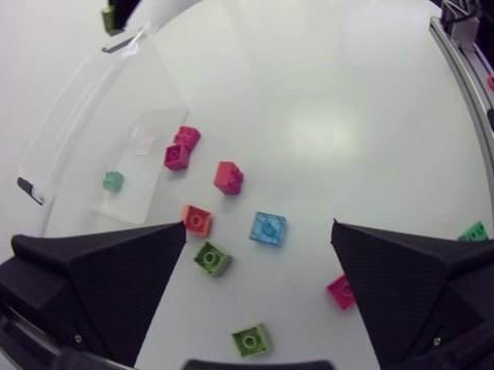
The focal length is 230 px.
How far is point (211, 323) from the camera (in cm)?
22.6
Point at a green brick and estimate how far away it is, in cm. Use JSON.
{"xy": [252, 343], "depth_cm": 19.2}
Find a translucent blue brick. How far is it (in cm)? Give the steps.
Pixel: (269, 227)
Endpoints: (253, 225), (284, 232)
Span in the image = sqrt((284 - 253)**2 + (232 - 225)**2) = 32 px
Actual span ~ 3.5 cm
Distance = focal length * actual span / span in the image = 230 * 3.5 / 32 = 25.2 cm
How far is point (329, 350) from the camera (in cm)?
17.8
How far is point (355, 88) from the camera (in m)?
0.32
